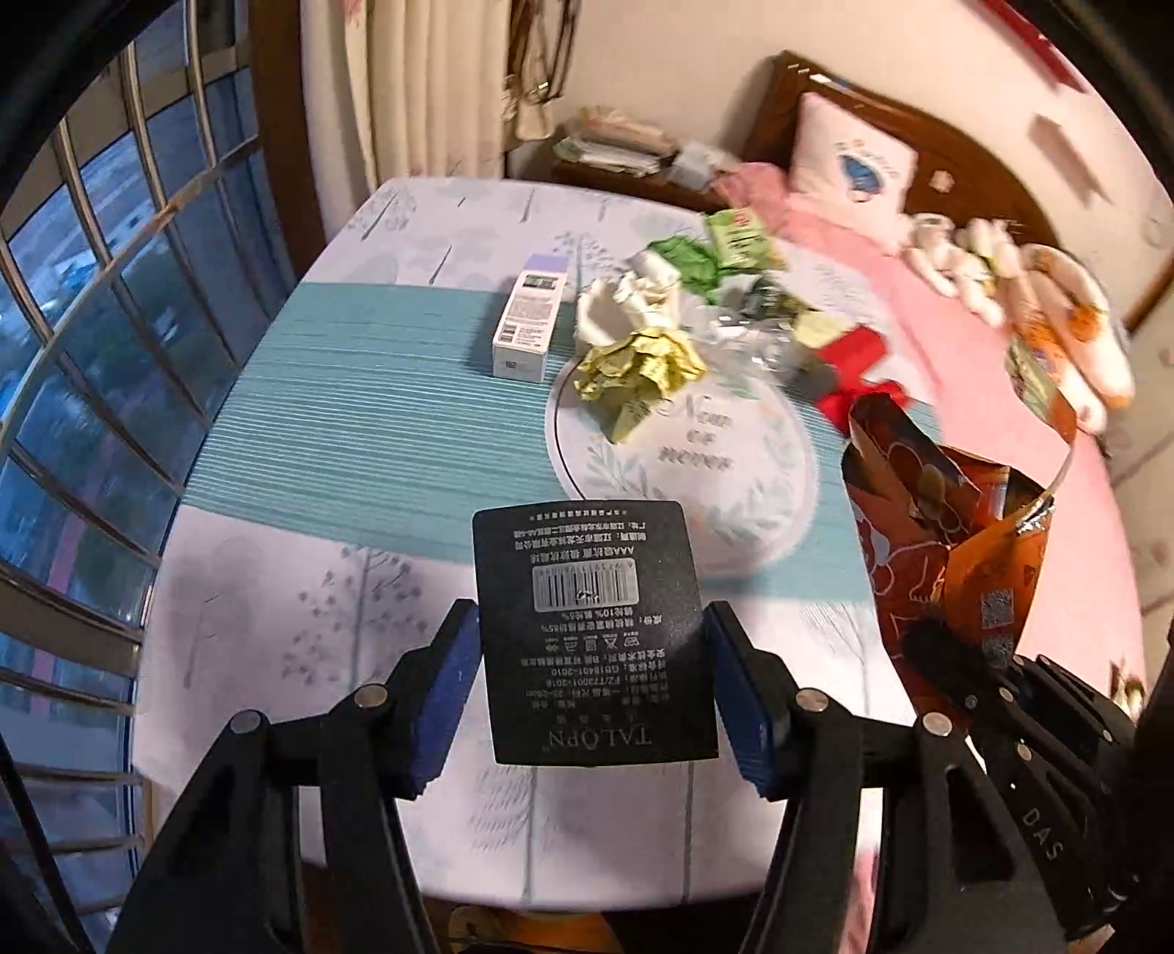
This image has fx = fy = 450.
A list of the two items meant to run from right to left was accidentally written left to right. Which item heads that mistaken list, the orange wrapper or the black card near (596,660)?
The black card.
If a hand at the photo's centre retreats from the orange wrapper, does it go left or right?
Left.
